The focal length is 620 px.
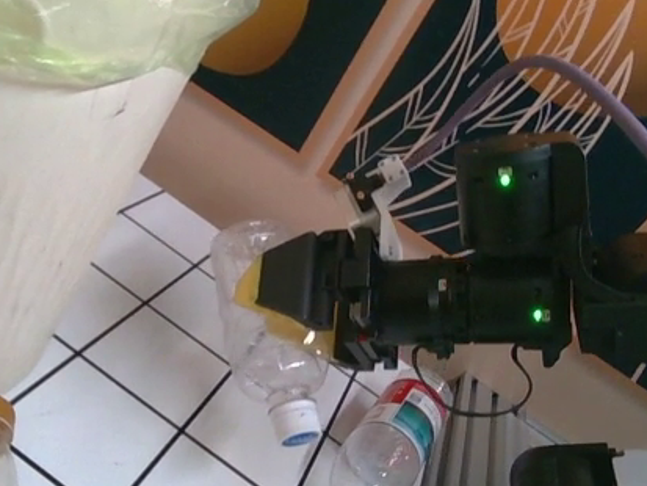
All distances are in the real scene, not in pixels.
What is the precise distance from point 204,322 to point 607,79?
0.457 meters

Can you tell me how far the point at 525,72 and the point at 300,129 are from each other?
24.8 centimetres

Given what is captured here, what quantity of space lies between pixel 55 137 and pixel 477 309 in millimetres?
250

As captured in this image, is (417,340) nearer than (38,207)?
No

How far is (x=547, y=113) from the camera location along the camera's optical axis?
26.04 inches

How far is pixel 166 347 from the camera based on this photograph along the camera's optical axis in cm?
52.1

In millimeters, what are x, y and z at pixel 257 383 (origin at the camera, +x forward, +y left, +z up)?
(462, 50, -107)

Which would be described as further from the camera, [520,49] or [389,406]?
[520,49]

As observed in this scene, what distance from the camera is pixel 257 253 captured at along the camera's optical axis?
1.681ft

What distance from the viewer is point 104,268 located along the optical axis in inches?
22.02

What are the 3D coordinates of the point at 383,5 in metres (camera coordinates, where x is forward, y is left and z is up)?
(0.674, -0.061, 0.246)

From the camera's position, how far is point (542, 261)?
365mm

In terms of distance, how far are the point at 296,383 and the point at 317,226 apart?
13.15 inches

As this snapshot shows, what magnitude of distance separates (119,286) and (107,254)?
4.5 centimetres

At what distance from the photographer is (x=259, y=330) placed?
0.463 meters

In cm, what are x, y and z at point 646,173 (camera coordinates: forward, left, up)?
(65.5, -32.4, 6.9)

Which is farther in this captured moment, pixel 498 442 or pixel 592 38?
pixel 498 442

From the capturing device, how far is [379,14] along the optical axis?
67.8 centimetres

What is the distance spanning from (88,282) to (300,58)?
0.351 m

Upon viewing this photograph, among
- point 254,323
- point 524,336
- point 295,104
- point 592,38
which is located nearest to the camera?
point 524,336

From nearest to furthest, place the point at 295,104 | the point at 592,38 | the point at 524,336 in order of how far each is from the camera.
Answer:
1. the point at 524,336
2. the point at 592,38
3. the point at 295,104

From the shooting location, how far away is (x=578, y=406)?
748mm

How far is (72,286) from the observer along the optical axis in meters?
0.379
